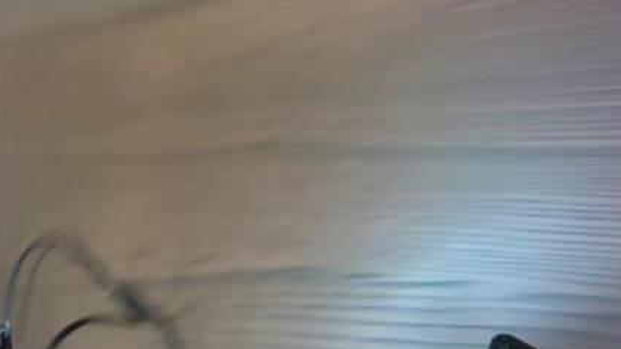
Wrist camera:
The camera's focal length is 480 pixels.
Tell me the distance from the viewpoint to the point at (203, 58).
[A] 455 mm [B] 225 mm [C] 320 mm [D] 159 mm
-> A
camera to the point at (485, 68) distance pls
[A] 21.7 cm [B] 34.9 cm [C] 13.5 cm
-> B
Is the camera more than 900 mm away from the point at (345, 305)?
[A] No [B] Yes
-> A
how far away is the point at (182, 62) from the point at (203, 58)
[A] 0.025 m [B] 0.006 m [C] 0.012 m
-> A
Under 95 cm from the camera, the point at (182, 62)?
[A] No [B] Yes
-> B
